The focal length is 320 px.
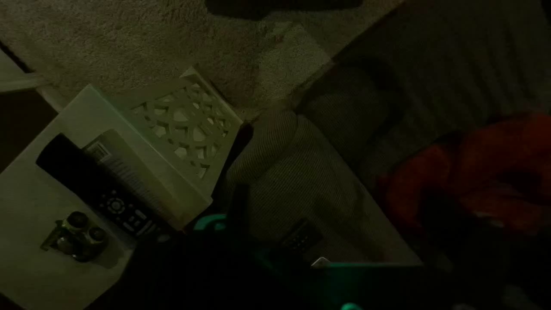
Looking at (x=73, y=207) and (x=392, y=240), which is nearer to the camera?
(x=73, y=207)

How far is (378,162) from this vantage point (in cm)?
88.4

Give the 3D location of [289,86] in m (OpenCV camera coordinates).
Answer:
(0.048, -0.270, 1.211)

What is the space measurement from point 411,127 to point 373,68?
0.623 ft

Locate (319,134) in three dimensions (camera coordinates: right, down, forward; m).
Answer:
(0.104, -0.055, 0.779)

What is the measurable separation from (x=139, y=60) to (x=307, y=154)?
841 millimetres

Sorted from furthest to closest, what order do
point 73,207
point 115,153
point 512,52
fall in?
1. point 512,52
2. point 73,207
3. point 115,153

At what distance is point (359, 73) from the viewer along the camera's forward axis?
82.2 cm

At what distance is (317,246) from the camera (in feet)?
2.100

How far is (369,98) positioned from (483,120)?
32.8 centimetres

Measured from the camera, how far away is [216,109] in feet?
3.403

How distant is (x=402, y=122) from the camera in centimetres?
85.0

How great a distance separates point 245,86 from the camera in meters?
1.212

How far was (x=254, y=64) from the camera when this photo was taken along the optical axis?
3.897ft

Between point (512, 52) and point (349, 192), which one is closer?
point (349, 192)

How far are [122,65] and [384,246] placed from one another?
3.596ft

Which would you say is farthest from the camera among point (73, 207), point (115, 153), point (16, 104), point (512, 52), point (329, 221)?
point (16, 104)

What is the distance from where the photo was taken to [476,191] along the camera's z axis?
2.586ft

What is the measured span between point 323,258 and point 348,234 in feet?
0.255

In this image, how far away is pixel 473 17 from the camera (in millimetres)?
776

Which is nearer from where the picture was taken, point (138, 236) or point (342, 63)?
point (138, 236)

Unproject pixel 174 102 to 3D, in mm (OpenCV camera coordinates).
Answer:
(-247, -130, 756)

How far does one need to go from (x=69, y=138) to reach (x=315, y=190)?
1.454ft
